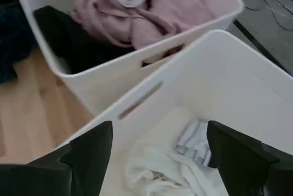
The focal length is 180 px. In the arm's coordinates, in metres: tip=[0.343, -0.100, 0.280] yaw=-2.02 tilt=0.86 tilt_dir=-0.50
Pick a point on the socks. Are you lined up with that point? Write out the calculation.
Socks: at (197, 143)
Going straight down, the gripper lands at: (139, 172)
Error right in the picture ≈ 0.124 m
Error up in the picture ≈ 0.059 m
Picture right, in the arm's axes = (cos(yaw), sin(yaw)) = (cos(-2.02), sin(-2.02)) = (-0.434, -0.901)
Picture up, in the arm's axes = (-sin(yaw), cos(yaw)) = (0.901, -0.434)
Move = error right · picture right + error up · picture up = 0.124 · (-0.434, -0.901) + 0.059 · (0.901, -0.434) = (-0.001, -0.137) m
Target = tip + move = (0.343, -0.100) + (-0.001, -0.137) = (0.342, -0.237) m
Distance to move = √((-0.001)² + (-0.137)²) = 0.137 m
Lined up (within 0.02 m)? 0.137 ≥ 0.02, so no
